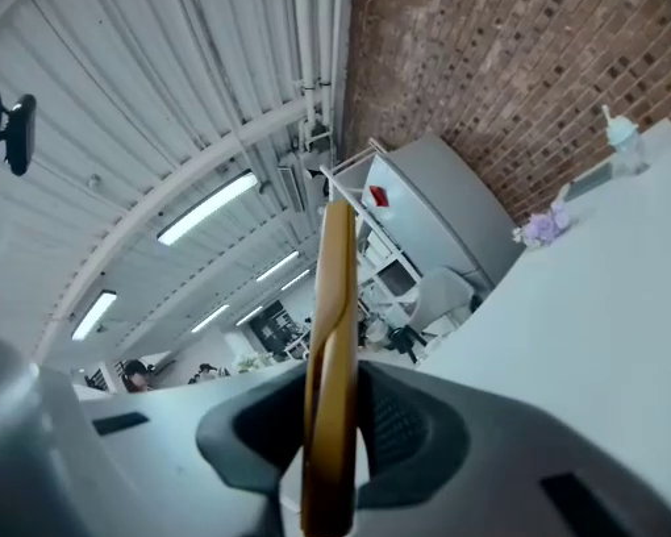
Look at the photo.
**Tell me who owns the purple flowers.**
I can't tell from the photo who owns the purple flowers.

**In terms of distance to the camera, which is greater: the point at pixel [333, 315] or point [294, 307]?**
Of the point at pixel [333, 315] and point [294, 307], the one sitting further away is point [294, 307].

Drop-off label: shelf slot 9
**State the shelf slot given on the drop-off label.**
Shelf slot 9

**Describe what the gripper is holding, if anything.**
The gripper is holding a long, yellow-brown object between its dark fingertips.

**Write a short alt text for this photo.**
A tilted wide-angle view from a gripper in a large room with a brick wall, a white ribbed ceiling and a pale table.

